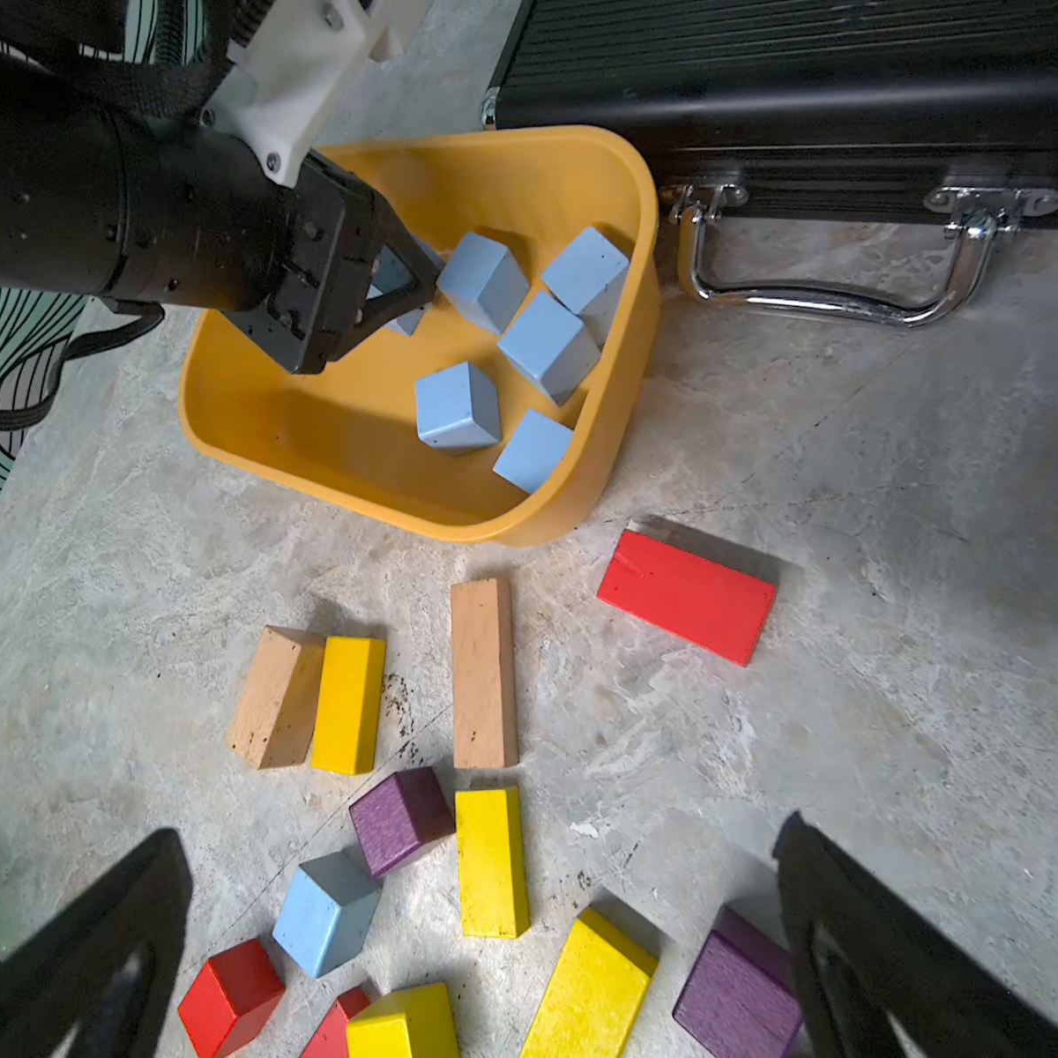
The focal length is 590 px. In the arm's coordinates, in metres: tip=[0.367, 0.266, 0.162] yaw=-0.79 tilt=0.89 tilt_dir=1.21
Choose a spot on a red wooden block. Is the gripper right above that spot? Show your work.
Red wooden block: at (709, 604)
Going straight down, the gripper lands at: (655, 789)
Offset right in the image ≈ 0.028 m
Offset up in the image ≈ 0.062 m
Image right, in the arm's axes = (cos(yaw), sin(yaw)) = (cos(-0.79), sin(-0.79)) = (0.704, -0.710)
Image up, in the arm's axes = (-sin(yaw), cos(yaw)) = (0.710, 0.704)
Move = offset right × image right + offset up × image up = 0.028 × (0.704, -0.710) + 0.062 × (0.710, 0.704) = (0.064, 0.024) m
New position = tip + move = (0.367, 0.266) + (0.064, 0.024) = (0.431, 0.290) m
Length of the move = √(0.064² + 0.024²) = 0.068 m
Lined up (within 0.02 m)? 0.068 ≥ 0.02, so no
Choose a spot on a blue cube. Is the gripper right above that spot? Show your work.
Blue cube: at (332, 897)
Going straight down, the gripper lands at: (655, 789)
Offset right in the image ≈ -0.131 m
Offset up in the image ≈ -0.043 m
Image right, in the arm's axes = (cos(yaw), sin(yaw)) = (cos(-0.79), sin(-0.79)) = (0.704, -0.710)
Image up, in the arm's axes = (-sin(yaw), cos(yaw)) = (0.710, 0.704)
Move = offset right × image right + offset up × image up = -0.131 × (0.704, -0.710) + (-0.043) × (0.710, 0.704) = (-0.123, 0.063) m
New position = tip + move = (0.367, 0.266) + (-0.123, 0.063) = (0.244, 0.329) m
Length of the move = √((-0.123)² + 0.063²) = 0.138 m
Lined up (within 0.02 m)? 0.138 ≥ 0.02, so no
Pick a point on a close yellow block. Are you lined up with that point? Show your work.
Close yellow block: at (603, 975)
Going straight down, the gripper lands at: (655, 789)
Offset right in the image ≈ -0.021 m
Offset up in the image ≈ -0.057 m
Image right, in the arm's axes = (cos(yaw), sin(yaw)) = (cos(-0.79), sin(-0.79)) = (0.704, -0.710)
Image up, in the arm's axes = (-sin(yaw), cos(yaw)) = (0.710, 0.704)
Move = offset right × image right + offset up × image up = -0.021 × (0.704, -0.710) + (-0.057) × (0.710, 0.704) = (-0.055, -0.025) m
New position = tip + move = (0.367, 0.266) + (-0.055, -0.025) = (0.312, 0.241) m
Length of the move = √((-0.055)² + (-0.025)²) = 0.060 m
Lined up (within 0.02 m)? 0.060 ≥ 0.02, so no
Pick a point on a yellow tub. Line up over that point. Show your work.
Yellow tub: at (321, 431)
Going straight down, the gripper lands at: (655, 789)
Offset right in the image ≈ -0.173 m
Offset up in the image ≈ 0.174 m
Image right, in the arm's axes = (cos(yaw), sin(yaw)) = (cos(-0.79), sin(-0.79)) = (0.704, -0.710)
Image up, in the arm's axes = (-sin(yaw), cos(yaw)) = (0.710, 0.704)
Move = offset right × image right + offset up × image up = -0.173 × (0.704, -0.710) + 0.174 × (0.710, 0.704) = (0.002, 0.245) m
New position = tip + move = (0.367, 0.266) + (0.002, 0.245) = (0.369, 0.511) m
Length of the move = √(0.002² + 0.245²) = 0.245 m
Lined up before moving (within 0.02 m)? 0.245 ≥ 0.02, so no
